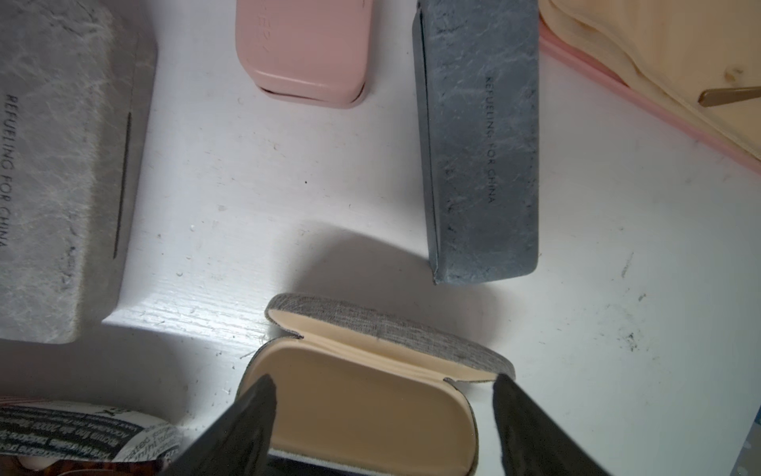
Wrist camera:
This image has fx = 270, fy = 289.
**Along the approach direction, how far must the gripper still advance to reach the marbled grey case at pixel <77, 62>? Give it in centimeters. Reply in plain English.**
Along the gripper's pointing direction, the marbled grey case at pixel <77, 62> lies ahead of the fingertips by 7.6 cm.

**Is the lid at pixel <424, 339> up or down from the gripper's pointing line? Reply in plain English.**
In the gripper's frame, pointing straight at the lid at pixel <424, 339> requires the gripper to move down.

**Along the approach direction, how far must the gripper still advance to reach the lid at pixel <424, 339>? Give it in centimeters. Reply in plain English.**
Along the gripper's pointing direction, the lid at pixel <424, 339> lies ahead of the fingertips by 4.6 cm.

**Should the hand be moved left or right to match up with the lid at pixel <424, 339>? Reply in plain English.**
To reach the lid at pixel <424, 339>, the hand has to go right.

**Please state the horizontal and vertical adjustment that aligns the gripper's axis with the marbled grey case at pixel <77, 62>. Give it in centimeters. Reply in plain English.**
To center the marbled grey case at pixel <77, 62> on the tool axis, the gripper moves 13.8 cm to the left and 10.0 cm up.

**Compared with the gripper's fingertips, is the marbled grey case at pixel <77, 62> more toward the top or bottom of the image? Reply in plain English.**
The marbled grey case at pixel <77, 62> is closer to the top edge than the gripper's fingertips.

